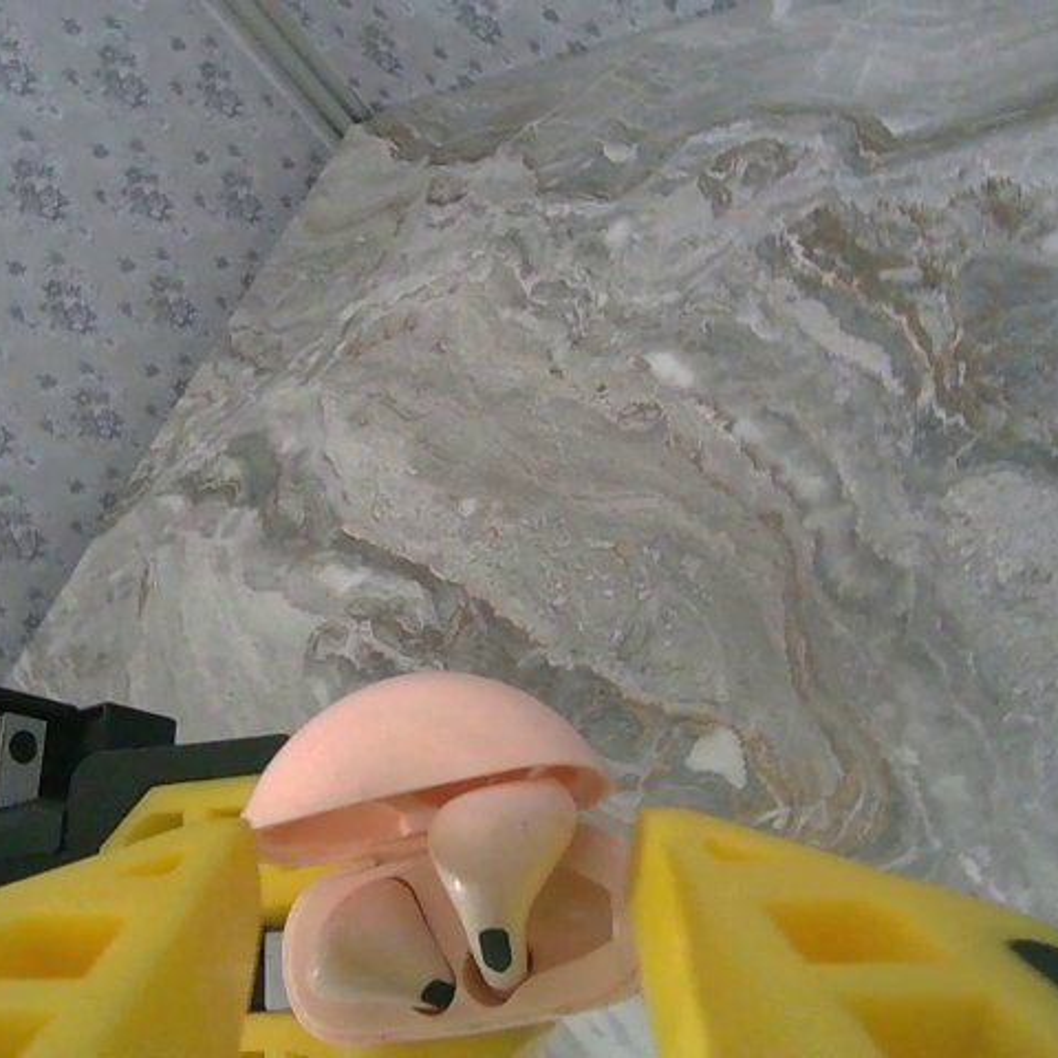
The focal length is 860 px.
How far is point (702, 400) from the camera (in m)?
0.367
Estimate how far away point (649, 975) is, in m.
0.089
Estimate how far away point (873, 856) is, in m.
0.246
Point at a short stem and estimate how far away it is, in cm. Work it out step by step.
Position in the image: (499, 869)
Edge pixels: (430, 852), (541, 890)
Size in the image = √((541 − 430)² + (890 − 852)²) = 117 px
Physical size ≈ 1.3 cm
Depth = focal length × physical size / size in the image = 860 × 1.3 / 117 = 9.6 cm
